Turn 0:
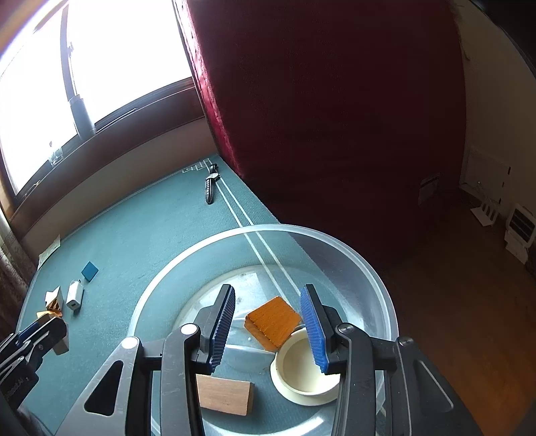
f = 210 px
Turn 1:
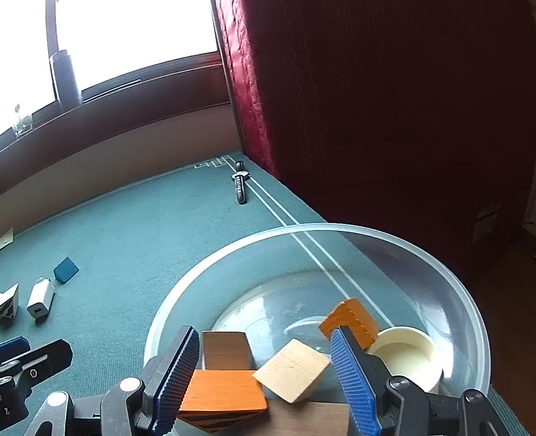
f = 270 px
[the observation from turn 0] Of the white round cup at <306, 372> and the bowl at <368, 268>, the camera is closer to the white round cup.
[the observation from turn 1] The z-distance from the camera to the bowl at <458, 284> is 15 centimetres.
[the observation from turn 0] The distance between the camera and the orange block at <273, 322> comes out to 13 centimetres.
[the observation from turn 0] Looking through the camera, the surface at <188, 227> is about 31 centimetres away.
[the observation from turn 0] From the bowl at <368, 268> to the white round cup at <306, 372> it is 9 centimetres.
